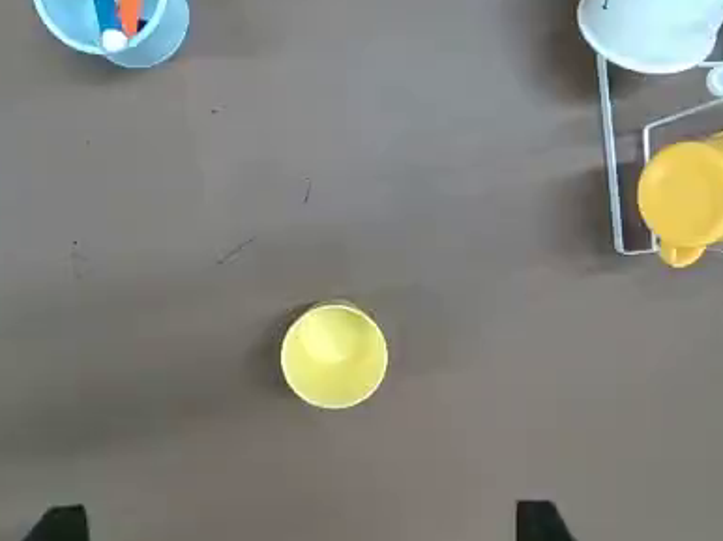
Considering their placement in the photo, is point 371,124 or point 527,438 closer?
point 371,124

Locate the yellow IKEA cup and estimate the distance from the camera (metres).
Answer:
(334, 356), 0.570 metres

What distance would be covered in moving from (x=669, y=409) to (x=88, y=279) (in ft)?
1.62

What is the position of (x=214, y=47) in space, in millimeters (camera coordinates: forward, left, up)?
(561, 115, 175)

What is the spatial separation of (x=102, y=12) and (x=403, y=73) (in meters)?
0.23

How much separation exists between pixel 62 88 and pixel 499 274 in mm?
379

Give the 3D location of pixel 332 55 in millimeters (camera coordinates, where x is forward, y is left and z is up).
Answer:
(565, 23, 169)

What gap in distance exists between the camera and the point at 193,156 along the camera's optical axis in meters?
0.57

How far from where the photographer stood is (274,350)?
0.60m

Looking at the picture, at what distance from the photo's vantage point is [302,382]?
1.765ft

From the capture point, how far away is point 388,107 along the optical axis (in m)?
0.57

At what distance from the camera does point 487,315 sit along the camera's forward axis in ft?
1.97

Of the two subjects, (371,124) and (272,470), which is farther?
(272,470)

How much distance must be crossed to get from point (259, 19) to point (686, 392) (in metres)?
0.47

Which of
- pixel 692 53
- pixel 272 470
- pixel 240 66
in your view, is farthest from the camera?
pixel 272 470

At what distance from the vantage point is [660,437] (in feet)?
2.03

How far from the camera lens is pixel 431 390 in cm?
60.8

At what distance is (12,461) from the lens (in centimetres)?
60.5
